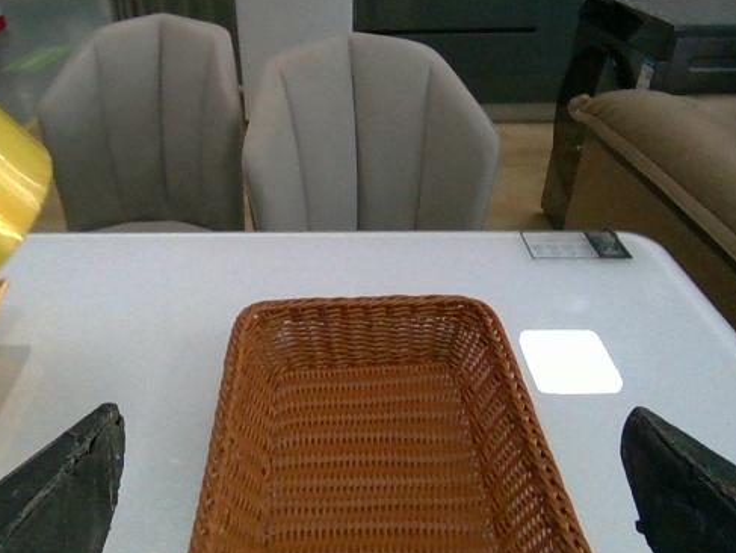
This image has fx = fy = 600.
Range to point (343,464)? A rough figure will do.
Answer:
roughly 0.49 metres
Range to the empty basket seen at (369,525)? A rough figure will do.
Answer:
roughly 0.44 metres
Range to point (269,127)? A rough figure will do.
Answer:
roughly 1.06 metres
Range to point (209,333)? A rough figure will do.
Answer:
roughly 0.65 metres
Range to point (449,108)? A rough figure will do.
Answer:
roughly 1.12 metres
